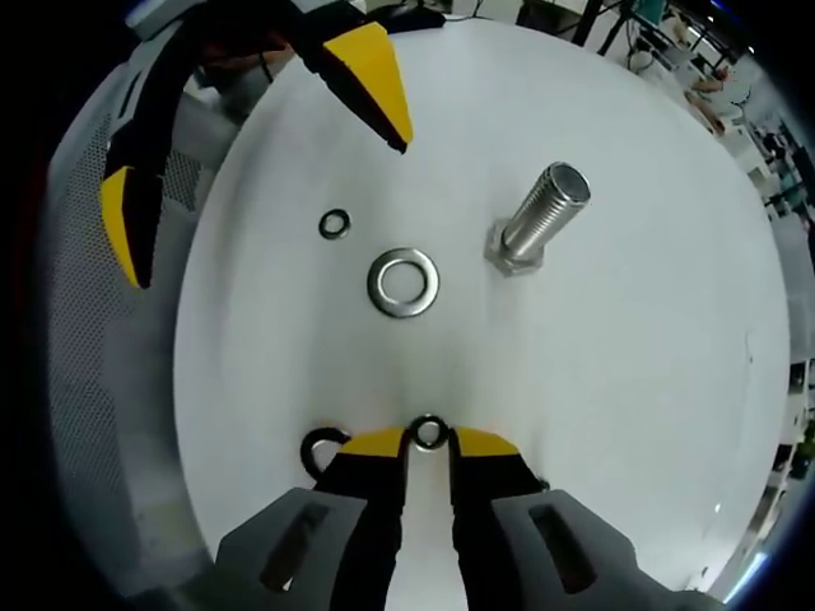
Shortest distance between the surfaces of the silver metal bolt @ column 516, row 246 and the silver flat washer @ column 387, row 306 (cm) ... 2.6
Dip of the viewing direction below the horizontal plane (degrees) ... 79
